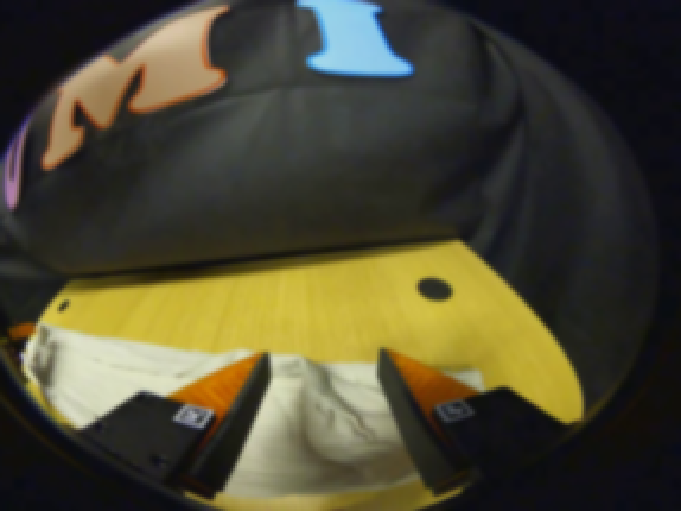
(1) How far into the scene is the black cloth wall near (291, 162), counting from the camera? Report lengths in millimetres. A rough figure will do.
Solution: As far as I can tell, the black cloth wall near (291, 162) is 272 mm from the camera.
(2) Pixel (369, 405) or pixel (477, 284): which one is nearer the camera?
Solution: Of pixel (477, 284) and pixel (369, 405), the one nearer the lens is pixel (369, 405).
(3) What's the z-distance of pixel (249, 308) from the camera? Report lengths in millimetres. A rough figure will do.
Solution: Pixel (249, 308) is at a depth of 320 mm.
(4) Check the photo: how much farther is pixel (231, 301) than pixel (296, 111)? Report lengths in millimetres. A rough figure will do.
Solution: The camera's distance to pixel (231, 301) is greater than its distance to pixel (296, 111) by 100 mm.
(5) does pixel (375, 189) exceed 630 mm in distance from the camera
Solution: no
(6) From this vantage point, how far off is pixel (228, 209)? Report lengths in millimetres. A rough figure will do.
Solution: The image puts pixel (228, 209) at a depth of 288 mm.
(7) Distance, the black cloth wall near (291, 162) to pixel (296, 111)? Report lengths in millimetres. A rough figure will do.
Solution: The actual distance between the black cloth wall near (291, 162) and pixel (296, 111) is close to 82 mm.
